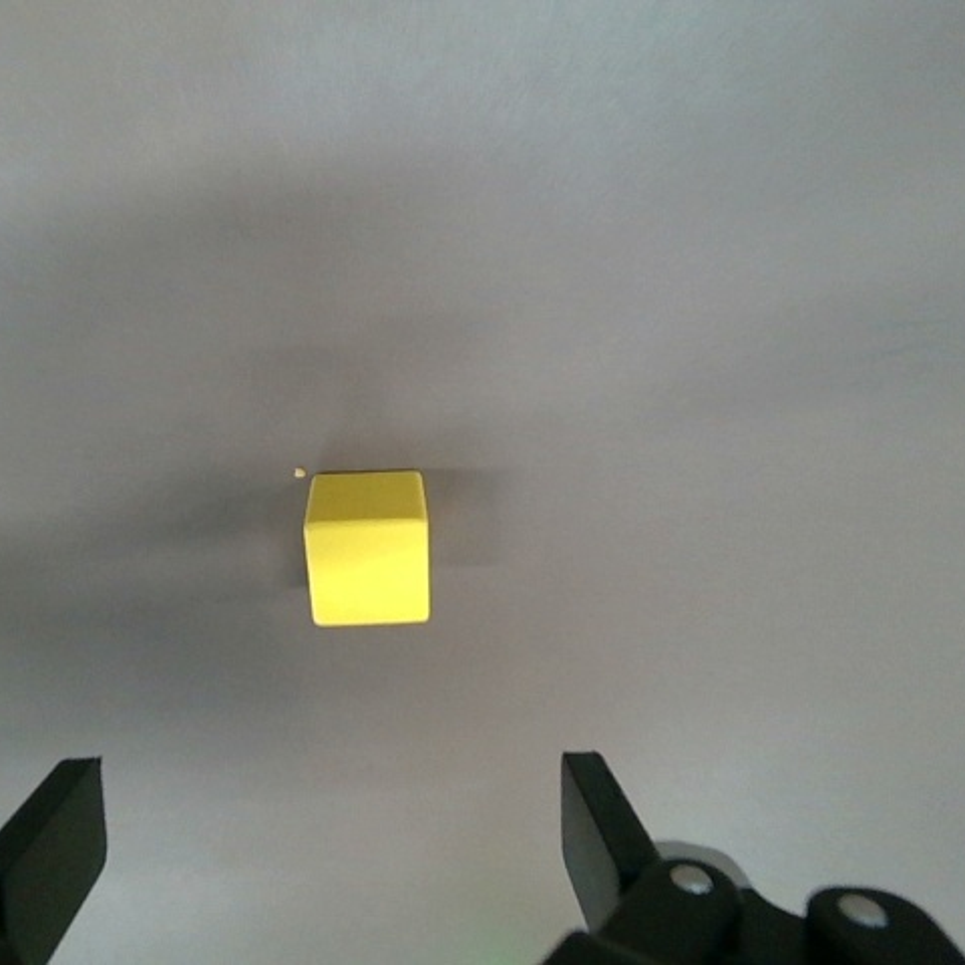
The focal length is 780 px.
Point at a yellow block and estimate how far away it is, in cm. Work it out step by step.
Location: (366, 547)
Endpoints: (366, 473), (366, 624)
Size in the image = 624 − 473 = 151 px
True size ≈ 6.5 cm
Depth = focal length × true size / size in the image = 780 × 6.5 / 151 = 33.6 cm
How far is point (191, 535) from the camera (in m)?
0.368
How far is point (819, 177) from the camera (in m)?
0.288
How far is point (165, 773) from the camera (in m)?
0.435
